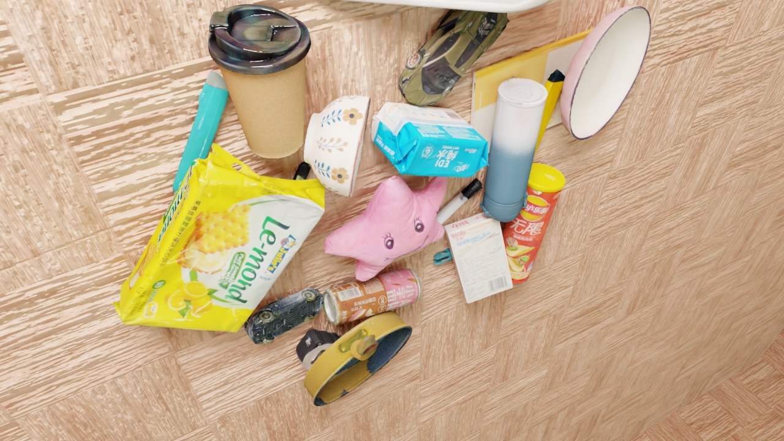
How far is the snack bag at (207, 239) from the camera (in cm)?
64.7
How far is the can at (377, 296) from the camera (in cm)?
86.5
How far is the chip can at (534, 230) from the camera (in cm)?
94.5
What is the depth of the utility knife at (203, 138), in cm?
59.0
